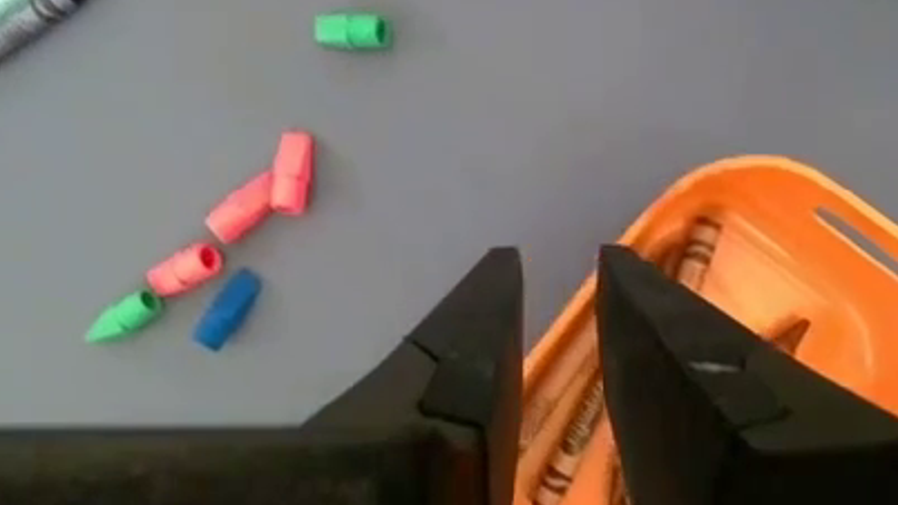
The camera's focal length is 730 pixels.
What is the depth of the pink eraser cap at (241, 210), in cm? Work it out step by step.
Physical size ≈ 2.2 cm
Endpoints: (215, 233), (271, 186)
Size in pixels = √((271 - 215)² + (233 - 186)²) = 73 px
Distance = focal length × physical size / size in pixels = 730 × 2.2 / 73 = 22.0 cm
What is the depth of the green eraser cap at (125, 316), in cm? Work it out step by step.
Physical size ≈ 2.4 cm
Endpoints: (89, 339), (157, 297)
Size in pixels = √((157 - 89)² + (339 - 297)²) = 80 px
Distance = focal length × physical size / size in pixels = 730 × 2.4 / 80 = 21.9 cm
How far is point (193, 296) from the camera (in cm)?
23.2
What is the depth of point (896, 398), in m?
0.21
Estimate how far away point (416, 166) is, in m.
0.23
